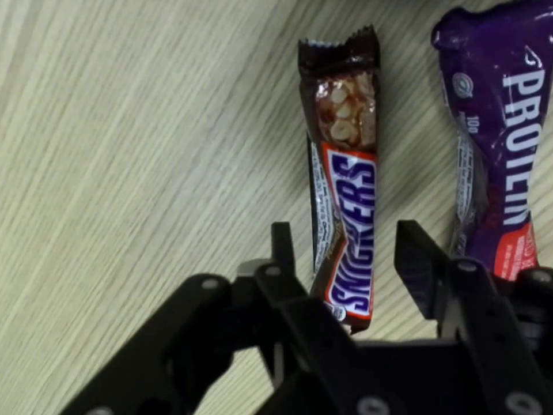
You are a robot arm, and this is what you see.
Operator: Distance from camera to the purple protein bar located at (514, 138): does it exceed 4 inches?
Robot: yep
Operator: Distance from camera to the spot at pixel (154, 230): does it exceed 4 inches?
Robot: yep
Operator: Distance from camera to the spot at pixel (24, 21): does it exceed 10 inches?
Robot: nope
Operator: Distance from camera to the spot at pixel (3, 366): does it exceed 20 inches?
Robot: nope
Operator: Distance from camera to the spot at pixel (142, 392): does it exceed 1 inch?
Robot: yep
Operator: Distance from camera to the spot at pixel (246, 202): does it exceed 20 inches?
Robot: nope
